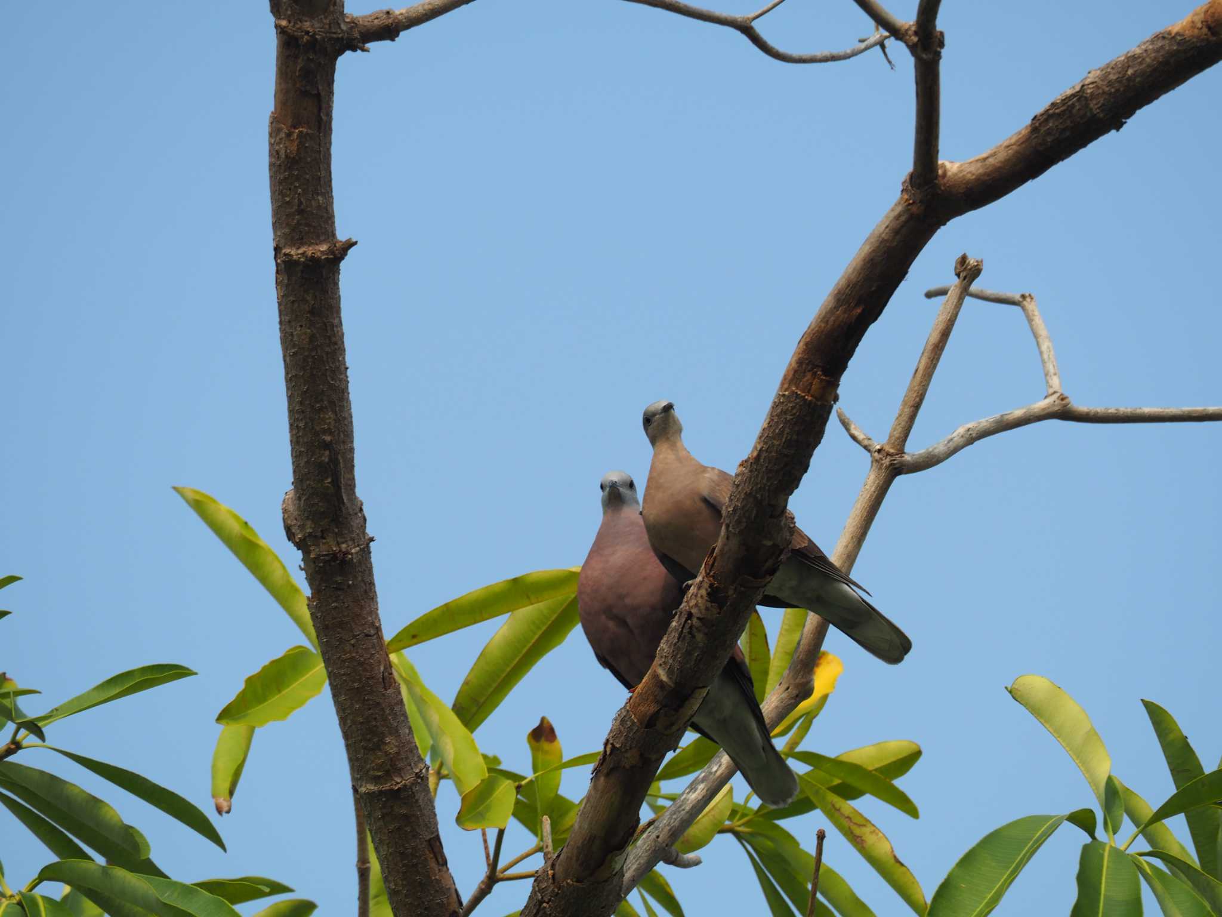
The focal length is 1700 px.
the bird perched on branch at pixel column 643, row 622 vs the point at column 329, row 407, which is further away The bird perched on branch at pixel column 643, row 622.
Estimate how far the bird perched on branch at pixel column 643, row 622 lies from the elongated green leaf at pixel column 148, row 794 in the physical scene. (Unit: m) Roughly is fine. About 0.29 meters.
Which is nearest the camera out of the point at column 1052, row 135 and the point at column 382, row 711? The point at column 1052, row 135.
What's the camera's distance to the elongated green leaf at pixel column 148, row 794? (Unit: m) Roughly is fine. About 0.88 meters.
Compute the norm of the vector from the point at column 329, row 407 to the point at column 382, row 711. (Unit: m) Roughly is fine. About 0.15 meters.
